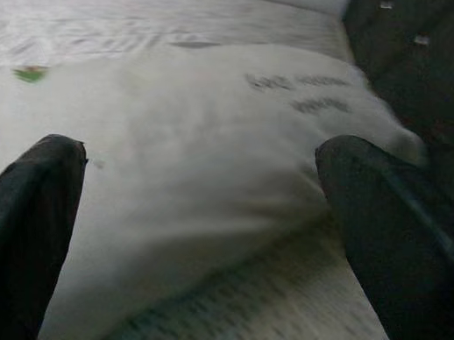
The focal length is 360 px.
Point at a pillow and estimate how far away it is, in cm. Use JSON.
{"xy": [202, 138], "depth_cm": 33.9}
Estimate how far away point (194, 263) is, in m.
0.31
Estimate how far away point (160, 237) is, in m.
0.28
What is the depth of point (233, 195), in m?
0.33
